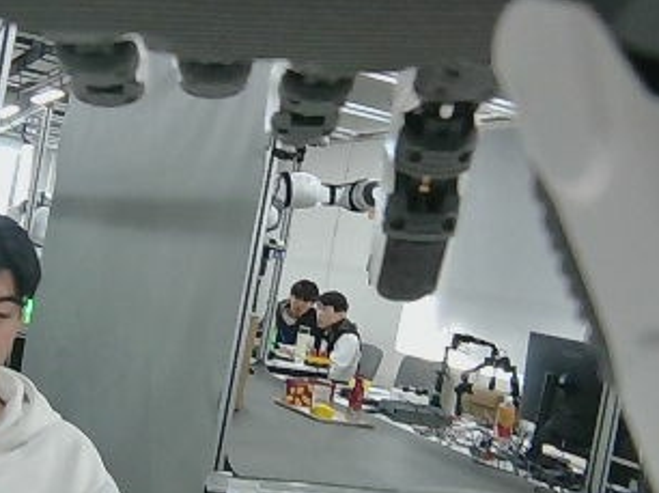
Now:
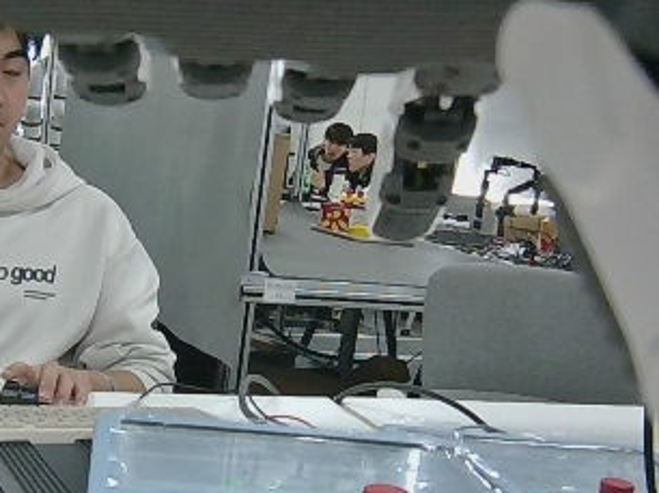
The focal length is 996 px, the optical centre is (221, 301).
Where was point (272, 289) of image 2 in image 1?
[235, 489]
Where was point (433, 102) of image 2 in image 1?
on the gripper
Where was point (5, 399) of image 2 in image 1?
out of view
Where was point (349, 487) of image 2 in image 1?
out of view
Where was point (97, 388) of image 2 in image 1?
out of view
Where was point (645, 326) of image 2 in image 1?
on the gripper
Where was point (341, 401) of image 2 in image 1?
out of view
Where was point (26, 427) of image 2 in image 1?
out of view
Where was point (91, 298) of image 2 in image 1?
out of view
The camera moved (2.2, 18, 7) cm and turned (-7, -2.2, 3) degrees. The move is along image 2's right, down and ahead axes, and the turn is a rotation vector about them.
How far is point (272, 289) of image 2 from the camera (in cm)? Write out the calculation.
Same point in image 1: (235, 489)
Lens distortion: small
With the camera's turn undone = (235, 489) rotated by (7, 2.2, -3) degrees = (279, 363)
Disparity in y = 363 - 289 = 74 px
Pixels from centre = 363 - 301 = 62 px
Depth = (focal length * move down - pixels from centre * move ahead) / disparity = (996 * 18 - 62 * 7) / 74 = (17928 - 434) / 74 = 17494 / 74 = 236.4 cm
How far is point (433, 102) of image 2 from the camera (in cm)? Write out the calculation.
Same point in image 1: it moves with the camera, so can't triangulate
Depth: about 17.4 cm
